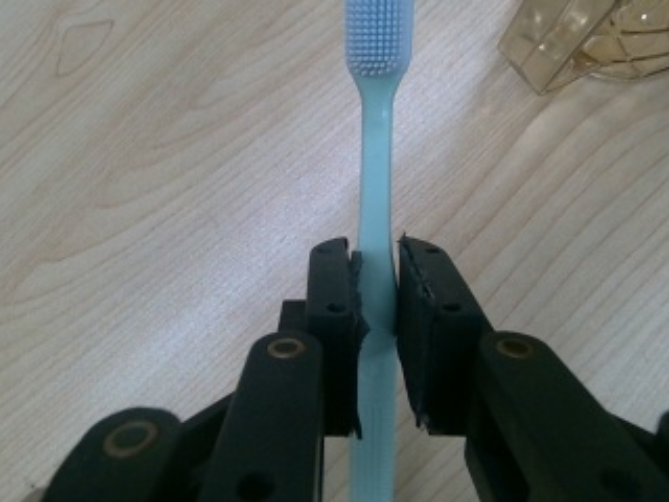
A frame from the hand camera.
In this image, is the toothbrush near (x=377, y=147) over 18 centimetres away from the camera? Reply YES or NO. NO
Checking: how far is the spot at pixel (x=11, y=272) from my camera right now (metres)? 0.176 metres from the camera.
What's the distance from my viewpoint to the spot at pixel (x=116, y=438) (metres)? Around 0.056 metres.
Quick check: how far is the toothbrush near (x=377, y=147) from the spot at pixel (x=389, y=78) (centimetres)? Just about 1.5 centimetres.
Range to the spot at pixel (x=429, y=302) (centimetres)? Approximately 8.1 centimetres.
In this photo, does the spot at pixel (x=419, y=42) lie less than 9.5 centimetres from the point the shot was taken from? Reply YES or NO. NO
